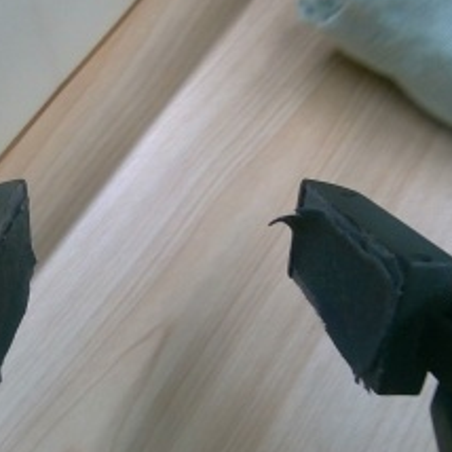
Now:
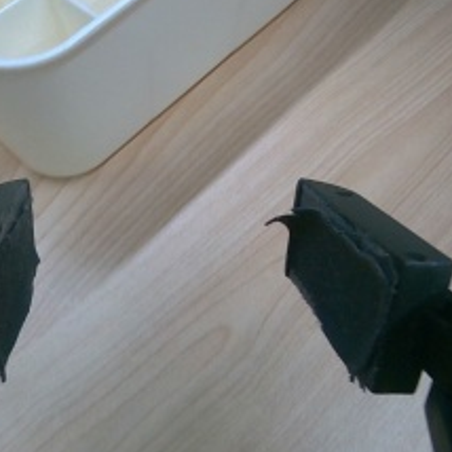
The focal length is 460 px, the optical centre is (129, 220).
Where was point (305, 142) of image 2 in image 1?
[155, 186]
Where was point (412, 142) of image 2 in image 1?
[278, 166]
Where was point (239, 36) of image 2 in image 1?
[66, 65]
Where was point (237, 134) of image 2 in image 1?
[76, 187]
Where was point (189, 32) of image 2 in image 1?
out of view
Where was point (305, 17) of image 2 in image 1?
[149, 23]
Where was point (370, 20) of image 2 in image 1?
[223, 15]
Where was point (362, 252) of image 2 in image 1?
on the gripper
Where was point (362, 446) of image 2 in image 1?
out of view
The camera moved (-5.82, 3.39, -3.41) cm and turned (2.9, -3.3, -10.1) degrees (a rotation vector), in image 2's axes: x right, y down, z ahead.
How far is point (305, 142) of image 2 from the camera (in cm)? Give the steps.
Same point in image 1: (155, 186)
Lens distortion: small
Without the rotation = (155, 186) rotated by (-2.9, 3.3, 10.1) degrees = (185, 217)
Parallax in x = 185 - 305 = -120 px
Pixels from centre = 185 - 129 = 56 px
Depth = (focal length * move right - pixels from centre * move ahead) / parallax = (460 * (-5.82) - 56 * (-3.41)) / (-120) = (-2677.2 - (-190.96)) / (-120) = -2486.24 / (-120) = 20.7 cm
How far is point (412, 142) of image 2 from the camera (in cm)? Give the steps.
Same point in image 1: (278, 166)
Lens distortion: small
Without the rotation = (278, 166) rotated by (-2.9, 3.3, 10.1) degrees = (312, 218)
Parallax in x = 312 - 412 = -100 px
Pixels from centre = 312 - 129 = 183 px
Depth = (focal length * move right - pixels from centre * move ahead) / parallax = (460 * (-5.82) - 183 * (-3.41)) / (-100) = (-2677.2 - (-624.03)) / (-100) = -2053.17 / (-100) = 20.5 cm
